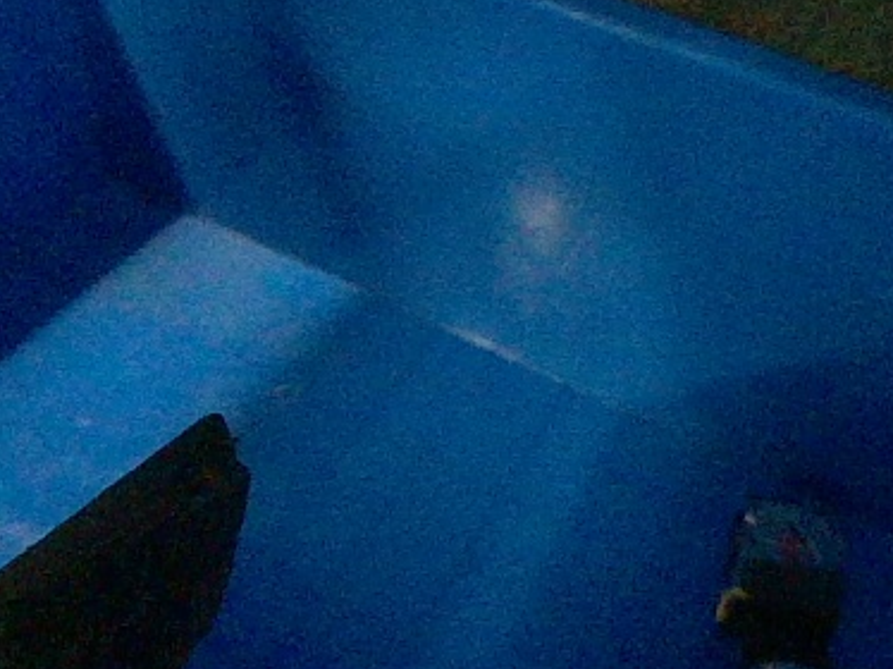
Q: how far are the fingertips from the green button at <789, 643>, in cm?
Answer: roughly 23.4cm
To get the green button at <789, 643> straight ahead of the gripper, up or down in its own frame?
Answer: down
